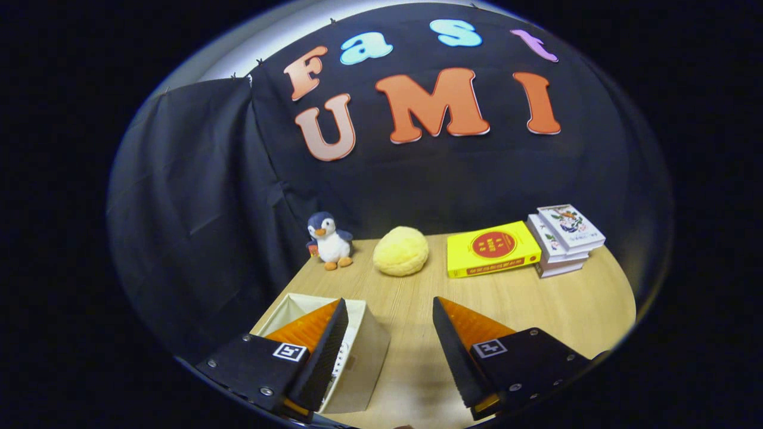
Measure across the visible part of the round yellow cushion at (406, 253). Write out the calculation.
True size ≈ 14.6 cm
Edge pixels: (377, 244), (426, 260)
Apparent size = sqrt((426 - 377)^2 + (260 - 244)^2) = 52 px
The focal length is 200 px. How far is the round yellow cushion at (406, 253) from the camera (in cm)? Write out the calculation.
Distance = focal length * true size / apparent size = 200 * 14.6 / 52 = 56.2 cm
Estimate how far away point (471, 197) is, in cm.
67.5
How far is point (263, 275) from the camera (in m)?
0.859
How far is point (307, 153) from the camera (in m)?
0.812
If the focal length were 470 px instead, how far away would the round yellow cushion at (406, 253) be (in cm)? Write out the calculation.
Distance = focal length * true size / apparent size = 470 * 14.6 / 52 = 132.0 cm
